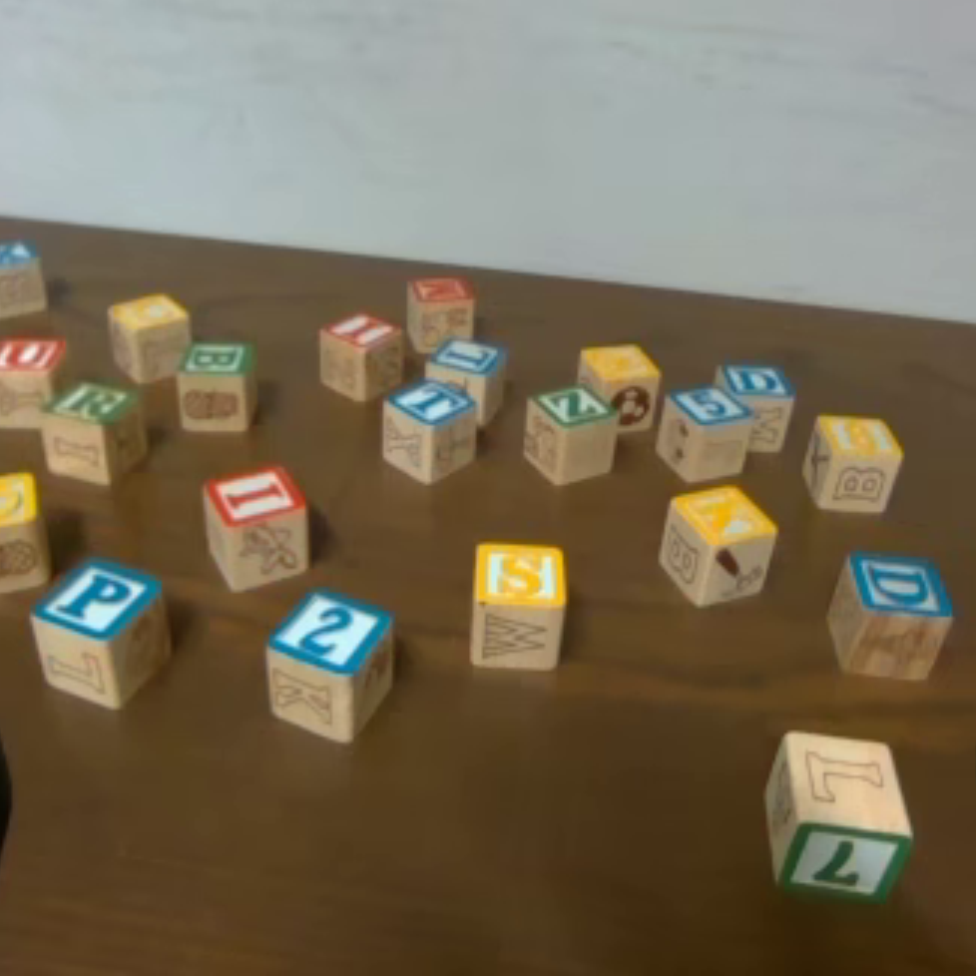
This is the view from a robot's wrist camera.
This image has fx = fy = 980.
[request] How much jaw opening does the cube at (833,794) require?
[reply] ~3.7 cm
